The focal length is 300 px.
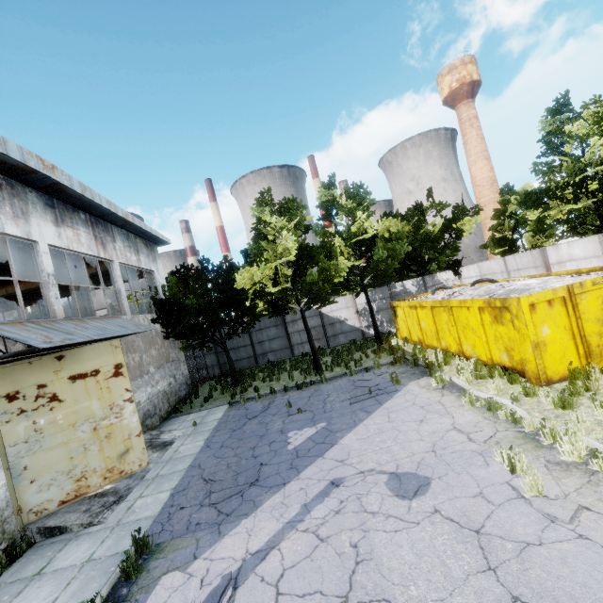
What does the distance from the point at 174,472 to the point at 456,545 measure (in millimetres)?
7742

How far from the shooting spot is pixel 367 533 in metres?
4.98

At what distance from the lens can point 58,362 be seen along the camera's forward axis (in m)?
8.03

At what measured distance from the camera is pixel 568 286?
27.9 feet

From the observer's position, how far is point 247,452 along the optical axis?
29.8ft

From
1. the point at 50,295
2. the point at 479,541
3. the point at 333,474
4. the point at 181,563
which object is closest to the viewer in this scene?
the point at 479,541

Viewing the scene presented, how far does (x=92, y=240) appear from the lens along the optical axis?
12.7m

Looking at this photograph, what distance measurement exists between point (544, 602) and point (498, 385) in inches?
256

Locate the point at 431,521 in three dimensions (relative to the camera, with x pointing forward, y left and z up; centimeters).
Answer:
(491, -212, -358)

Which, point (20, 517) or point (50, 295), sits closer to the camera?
point (20, 517)

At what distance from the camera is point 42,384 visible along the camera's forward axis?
25.5 ft

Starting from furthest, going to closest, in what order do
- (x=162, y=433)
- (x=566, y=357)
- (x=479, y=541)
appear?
(x=162, y=433) > (x=566, y=357) > (x=479, y=541)

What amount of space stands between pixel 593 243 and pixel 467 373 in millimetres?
9604

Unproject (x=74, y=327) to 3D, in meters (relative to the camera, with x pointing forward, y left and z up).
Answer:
(9.42, 7.08, -0.81)

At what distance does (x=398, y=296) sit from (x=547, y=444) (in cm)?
1858

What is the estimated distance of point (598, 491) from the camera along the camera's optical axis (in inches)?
185

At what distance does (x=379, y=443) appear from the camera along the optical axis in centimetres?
773

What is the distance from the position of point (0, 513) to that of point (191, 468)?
4.14m

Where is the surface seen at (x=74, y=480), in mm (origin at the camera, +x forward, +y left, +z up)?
(7855, 5904, -4676)

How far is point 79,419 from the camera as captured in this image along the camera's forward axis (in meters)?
8.09

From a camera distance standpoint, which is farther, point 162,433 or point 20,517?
point 162,433

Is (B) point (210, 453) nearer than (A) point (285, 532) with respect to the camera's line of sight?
No

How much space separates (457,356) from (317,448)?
8.10 metres
